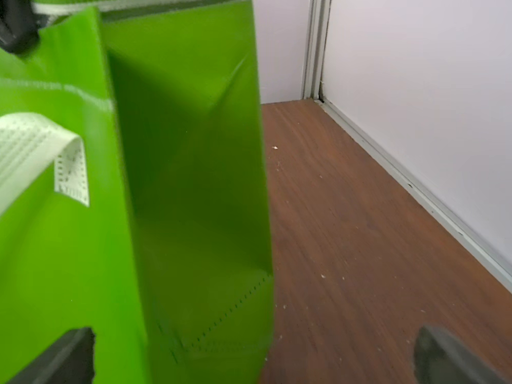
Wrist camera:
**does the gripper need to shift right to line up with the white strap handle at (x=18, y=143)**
no

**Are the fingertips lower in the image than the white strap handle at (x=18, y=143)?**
yes

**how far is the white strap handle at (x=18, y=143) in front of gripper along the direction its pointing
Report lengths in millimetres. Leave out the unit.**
47

